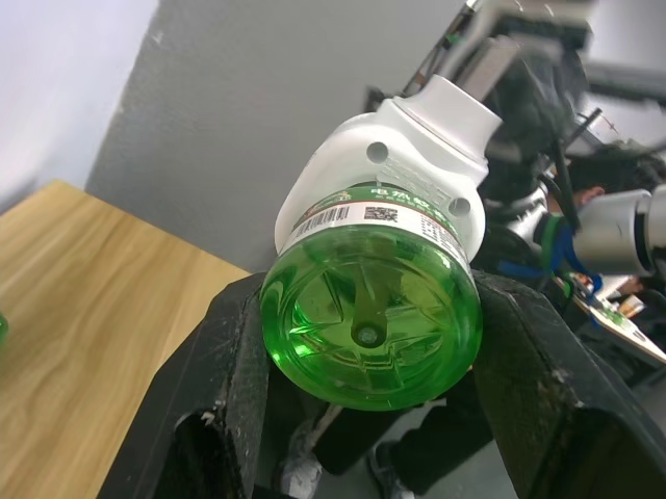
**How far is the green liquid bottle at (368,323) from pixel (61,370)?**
34.3 centimetres.

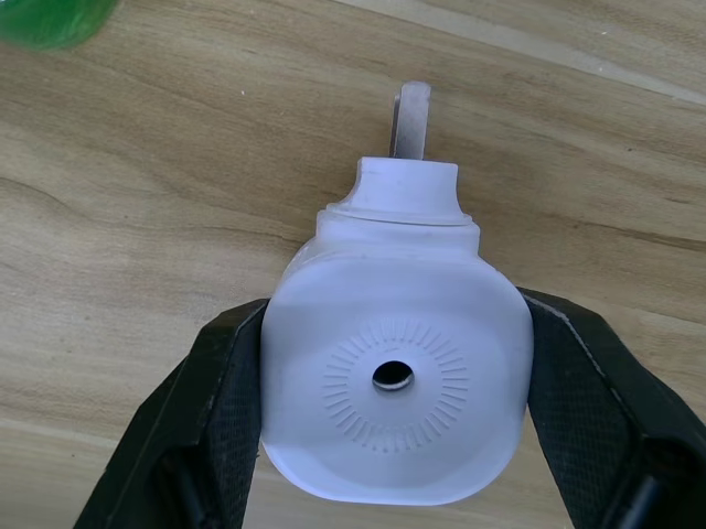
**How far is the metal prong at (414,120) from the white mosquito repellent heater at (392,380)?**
5.9 centimetres.

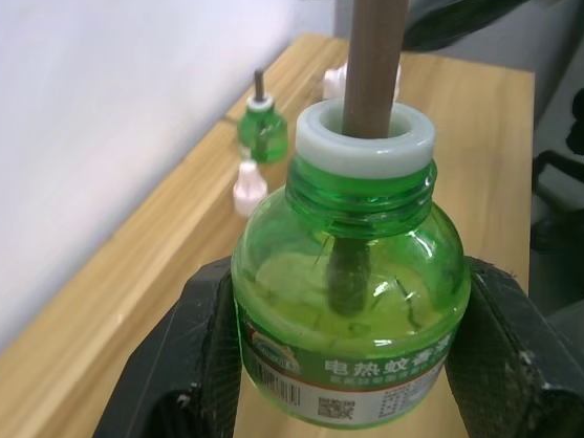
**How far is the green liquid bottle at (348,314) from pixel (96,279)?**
27.9 centimetres.

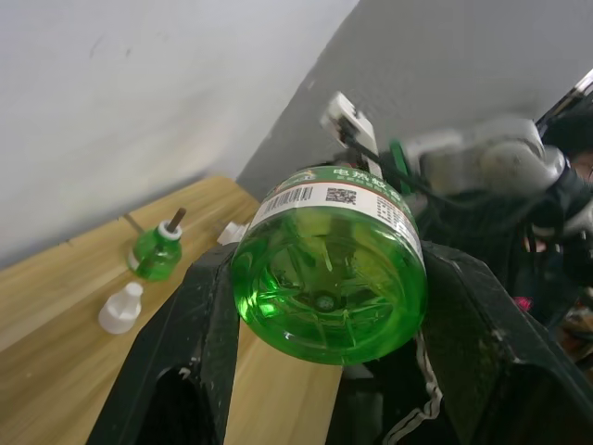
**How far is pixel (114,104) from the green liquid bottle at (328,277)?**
28.1 centimetres.

